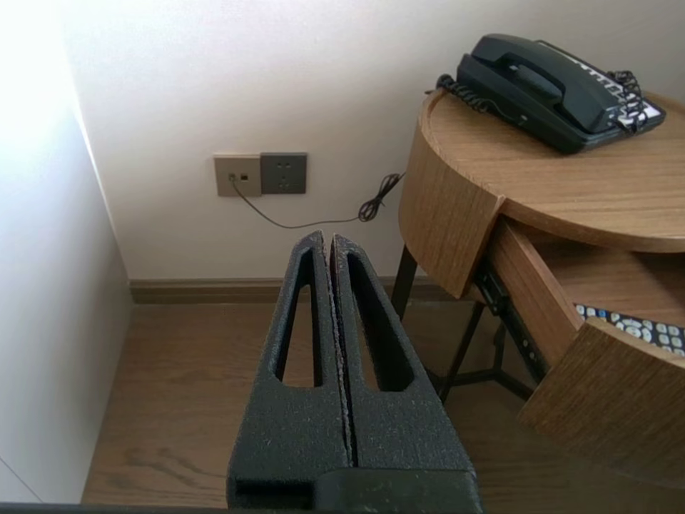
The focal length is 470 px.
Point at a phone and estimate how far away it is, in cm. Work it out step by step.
Position in the image: (579, 106)
Edges: (460, 63), (647, 130)
Apparent size = √((647 - 460)² + (130 - 63)²) = 199 px
Actual size ≈ 24.1 cm
Depth = focal length × actual size / apparent size = 470 × 24.1 / 199 = 56.9 cm
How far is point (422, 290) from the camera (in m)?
1.17
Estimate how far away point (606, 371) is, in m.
0.34
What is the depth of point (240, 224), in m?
0.99
